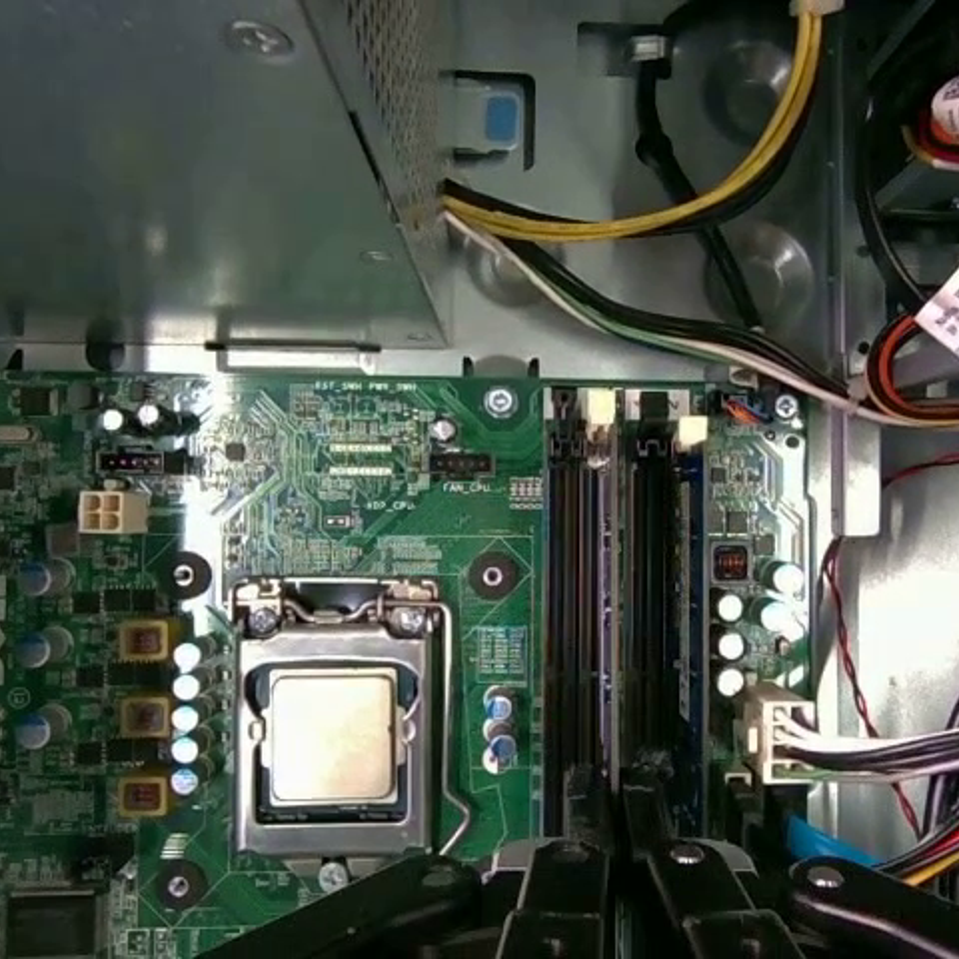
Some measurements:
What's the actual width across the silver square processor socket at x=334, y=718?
About 31 millimeters across.
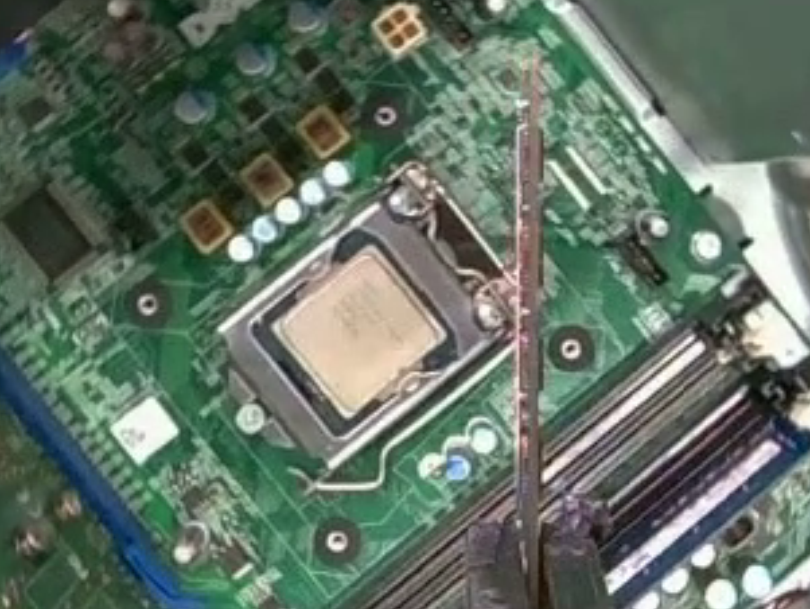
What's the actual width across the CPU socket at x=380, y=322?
About 67 millimeters across.
